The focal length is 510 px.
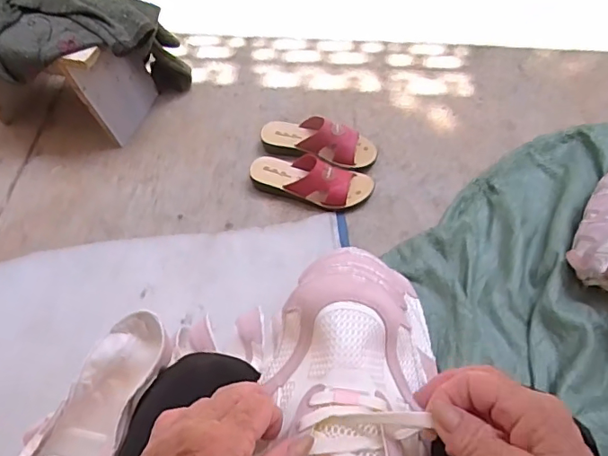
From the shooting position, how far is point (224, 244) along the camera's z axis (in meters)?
0.907

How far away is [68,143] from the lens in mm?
1091

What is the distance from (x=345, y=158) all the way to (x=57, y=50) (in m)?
0.543

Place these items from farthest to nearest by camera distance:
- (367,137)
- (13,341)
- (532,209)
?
(367,137)
(532,209)
(13,341)

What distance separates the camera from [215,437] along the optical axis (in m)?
0.259

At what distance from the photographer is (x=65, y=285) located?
883 millimetres

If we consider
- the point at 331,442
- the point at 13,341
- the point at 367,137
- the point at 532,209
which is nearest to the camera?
the point at 331,442

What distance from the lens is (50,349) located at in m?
0.834

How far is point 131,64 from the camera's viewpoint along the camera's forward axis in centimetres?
104.9

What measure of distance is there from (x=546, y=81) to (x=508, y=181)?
0.349 metres

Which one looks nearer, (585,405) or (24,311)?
(585,405)

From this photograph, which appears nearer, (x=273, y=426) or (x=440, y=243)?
(x=273, y=426)

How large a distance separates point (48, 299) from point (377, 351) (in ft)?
2.364

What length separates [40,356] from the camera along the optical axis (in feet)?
2.711

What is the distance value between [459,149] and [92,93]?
0.728m

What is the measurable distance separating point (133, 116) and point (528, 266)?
2.734 ft

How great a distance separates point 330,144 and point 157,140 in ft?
1.232

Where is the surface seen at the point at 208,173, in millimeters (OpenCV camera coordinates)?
(-191, -109, 1024)

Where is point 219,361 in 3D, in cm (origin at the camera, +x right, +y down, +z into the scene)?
(-6.6, 10.5, 40.1)

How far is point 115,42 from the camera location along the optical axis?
2.922 feet

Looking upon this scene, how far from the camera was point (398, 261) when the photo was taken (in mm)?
860

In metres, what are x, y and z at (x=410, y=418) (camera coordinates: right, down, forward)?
(0.063, 0.112, 0.300)

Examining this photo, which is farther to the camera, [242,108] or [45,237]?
[242,108]
